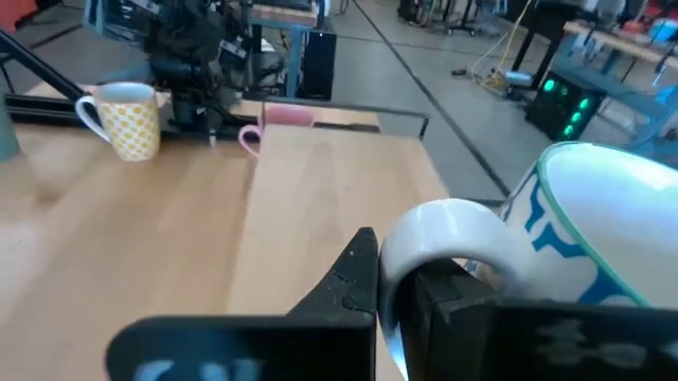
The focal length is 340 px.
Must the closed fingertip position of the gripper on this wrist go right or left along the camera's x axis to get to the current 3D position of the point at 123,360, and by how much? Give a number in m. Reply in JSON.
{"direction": "left", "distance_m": 0.035}

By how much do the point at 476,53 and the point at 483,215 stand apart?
5508 mm

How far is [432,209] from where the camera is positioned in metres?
0.091

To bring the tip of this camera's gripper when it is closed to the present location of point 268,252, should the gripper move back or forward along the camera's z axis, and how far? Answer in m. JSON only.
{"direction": "forward", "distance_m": 0.161}

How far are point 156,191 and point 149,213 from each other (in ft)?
0.178

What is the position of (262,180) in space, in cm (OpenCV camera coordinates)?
(-7.7, -1.0, 34.9)

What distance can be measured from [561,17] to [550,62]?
420 millimetres

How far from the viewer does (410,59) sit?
4613 mm

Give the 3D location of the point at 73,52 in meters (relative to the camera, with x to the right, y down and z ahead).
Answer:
(-2.290, -1.197, 2.958)

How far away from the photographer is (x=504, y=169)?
2540 mm

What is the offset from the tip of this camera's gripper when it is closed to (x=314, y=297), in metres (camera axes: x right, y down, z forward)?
(-0.015, 0.002, -0.044)

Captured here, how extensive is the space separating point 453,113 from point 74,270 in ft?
11.023

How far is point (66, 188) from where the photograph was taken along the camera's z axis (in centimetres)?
51.2

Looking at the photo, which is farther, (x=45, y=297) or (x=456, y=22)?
(x=456, y=22)

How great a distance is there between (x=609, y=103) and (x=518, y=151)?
1193mm

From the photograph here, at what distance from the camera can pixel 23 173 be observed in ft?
1.730

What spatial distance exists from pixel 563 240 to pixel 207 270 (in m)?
0.416

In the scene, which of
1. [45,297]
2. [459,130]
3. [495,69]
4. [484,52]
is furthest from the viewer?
[484,52]

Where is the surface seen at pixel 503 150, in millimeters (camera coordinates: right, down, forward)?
(1355, -325, 2814)

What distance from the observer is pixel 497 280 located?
3.49 inches

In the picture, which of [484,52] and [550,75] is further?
[484,52]

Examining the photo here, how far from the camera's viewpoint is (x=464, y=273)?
7.2cm

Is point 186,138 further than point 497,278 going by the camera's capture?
Yes

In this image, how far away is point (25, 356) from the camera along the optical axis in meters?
0.320

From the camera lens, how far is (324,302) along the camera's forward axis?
0.062 m

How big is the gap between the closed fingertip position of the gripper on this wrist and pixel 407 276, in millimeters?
38

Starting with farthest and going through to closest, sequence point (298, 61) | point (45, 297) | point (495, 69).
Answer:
point (495, 69) > point (298, 61) > point (45, 297)
